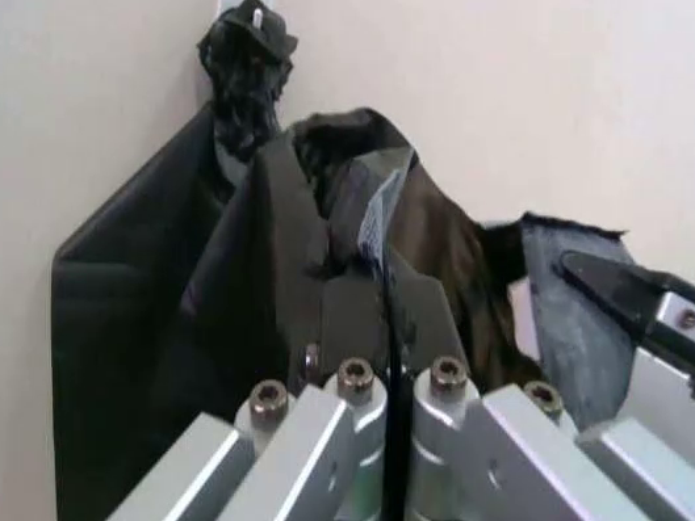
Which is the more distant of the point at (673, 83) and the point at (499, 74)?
the point at (673, 83)
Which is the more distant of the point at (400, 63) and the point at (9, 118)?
the point at (400, 63)
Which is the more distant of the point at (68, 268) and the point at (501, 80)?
the point at (501, 80)
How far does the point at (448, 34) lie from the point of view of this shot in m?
roughly 0.508 m
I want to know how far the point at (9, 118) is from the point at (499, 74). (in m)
roughly 0.535 m
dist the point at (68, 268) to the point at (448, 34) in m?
roughly 0.440 m
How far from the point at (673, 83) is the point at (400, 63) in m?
roughly 0.629 m
